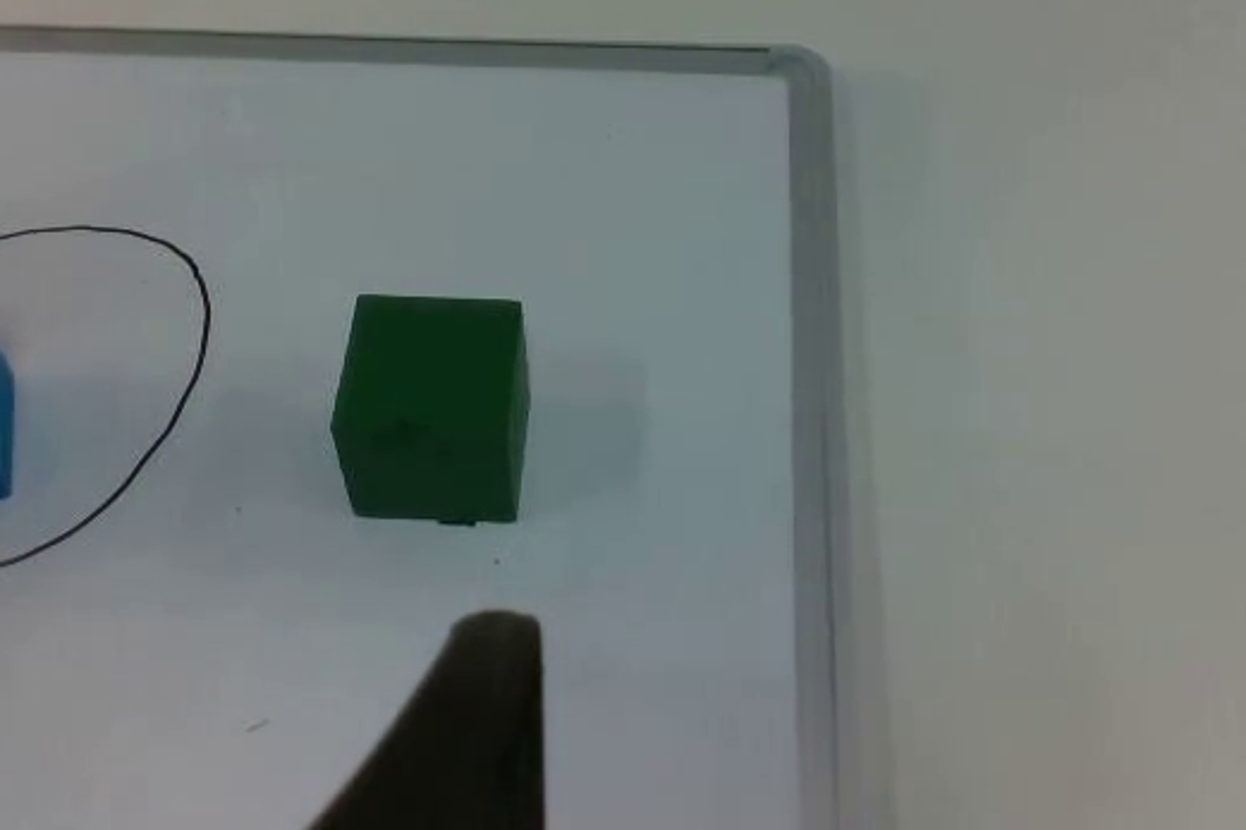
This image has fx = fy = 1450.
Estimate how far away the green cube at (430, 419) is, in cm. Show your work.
Physical span ≈ 6.6 cm
Edges: (426, 519), (435, 296)
Apparent span = √((435 − 426)² + (519 − 296)²) = 223 px
Depth = focal length × physical span / apparent span = 1450 × 6.6 / 223 = 42.9 cm
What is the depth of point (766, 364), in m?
0.475
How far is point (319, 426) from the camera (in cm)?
46.5
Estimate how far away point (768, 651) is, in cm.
40.8
